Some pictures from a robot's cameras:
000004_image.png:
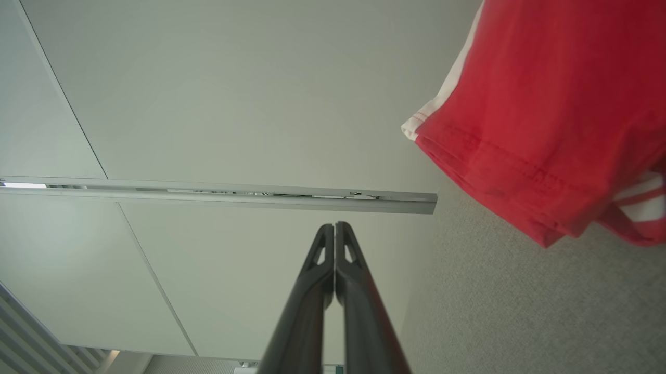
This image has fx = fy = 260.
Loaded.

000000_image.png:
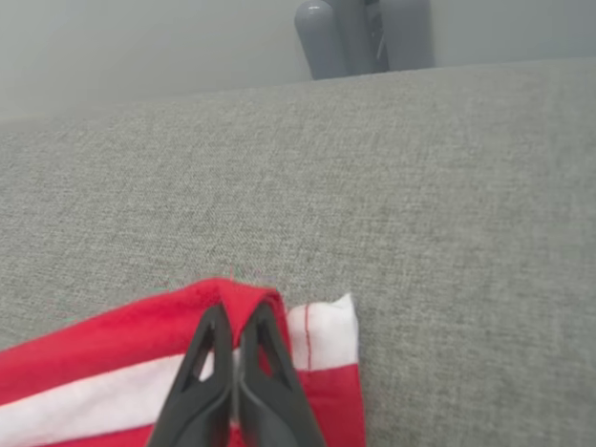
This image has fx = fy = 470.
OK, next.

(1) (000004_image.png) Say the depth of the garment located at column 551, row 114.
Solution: 115 mm.
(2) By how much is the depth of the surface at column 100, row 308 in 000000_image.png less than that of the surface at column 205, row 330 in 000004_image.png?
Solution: 1055 mm.
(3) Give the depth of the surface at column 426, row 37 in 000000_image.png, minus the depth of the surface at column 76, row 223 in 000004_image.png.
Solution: -469 mm.
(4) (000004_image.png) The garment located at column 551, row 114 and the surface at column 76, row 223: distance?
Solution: 1309 mm.
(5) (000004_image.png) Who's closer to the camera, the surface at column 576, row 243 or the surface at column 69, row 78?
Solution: The surface at column 576, row 243.
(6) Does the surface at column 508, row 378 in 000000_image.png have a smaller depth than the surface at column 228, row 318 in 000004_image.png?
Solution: Yes.
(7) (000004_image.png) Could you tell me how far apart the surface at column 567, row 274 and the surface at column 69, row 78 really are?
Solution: 1036 mm.
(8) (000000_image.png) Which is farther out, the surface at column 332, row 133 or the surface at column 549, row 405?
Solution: The surface at column 332, row 133.
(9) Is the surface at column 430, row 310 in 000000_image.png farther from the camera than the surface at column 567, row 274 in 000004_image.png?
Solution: No.
